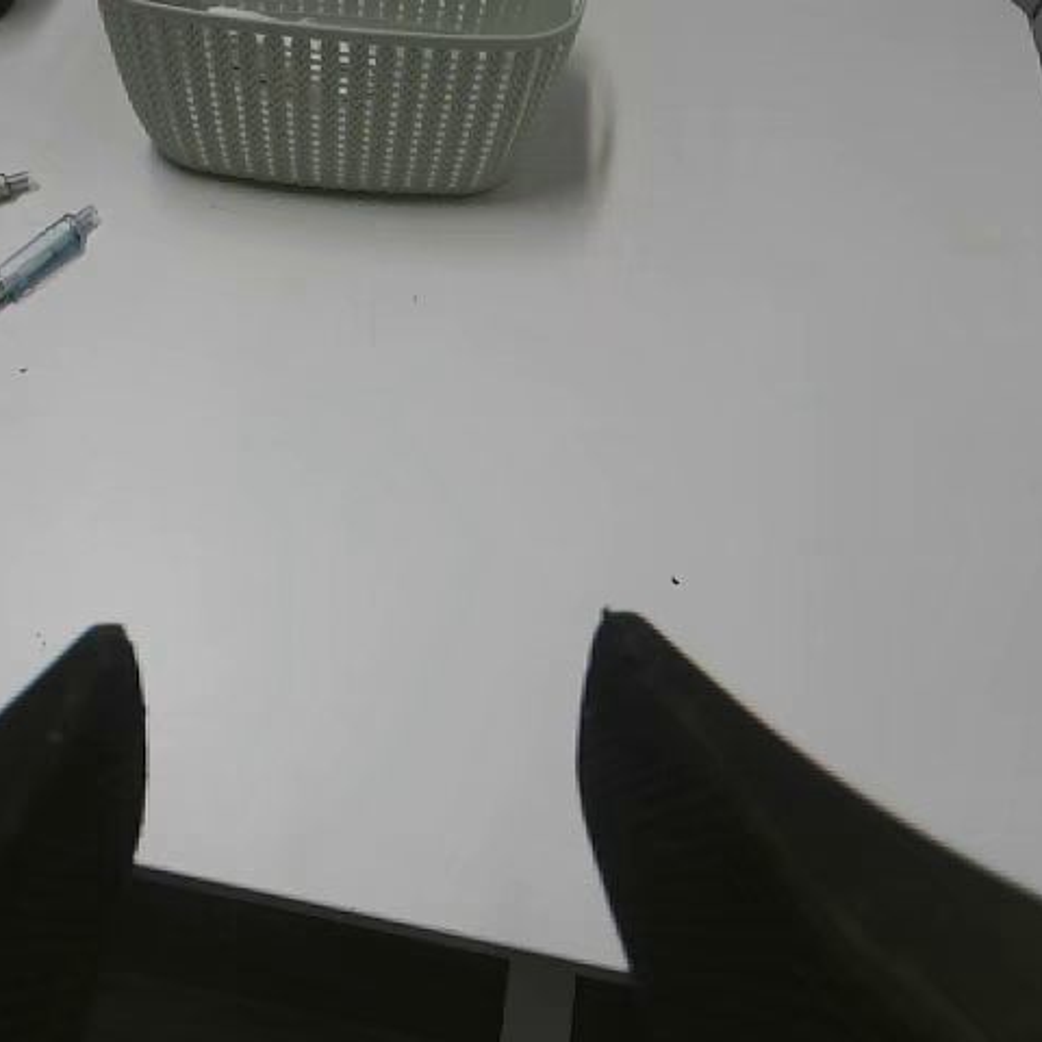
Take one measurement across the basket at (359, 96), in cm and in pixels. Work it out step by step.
Real span ≈ 17.8 cm
Edges: (129, 97), (541, 97)
Span in the image = 541 - 129 = 412 px
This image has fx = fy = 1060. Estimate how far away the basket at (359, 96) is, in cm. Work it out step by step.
Distance = focal length · real span / span in the image = 1060 · 17.8 / 412 = 45.8 cm
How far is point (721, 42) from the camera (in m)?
0.58
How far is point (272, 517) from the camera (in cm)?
39.5
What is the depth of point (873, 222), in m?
0.50
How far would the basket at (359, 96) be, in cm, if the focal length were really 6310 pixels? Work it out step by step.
Distance = focal length · real span / span in the image = 6310 · 17.8 / 412 = 272.6 cm
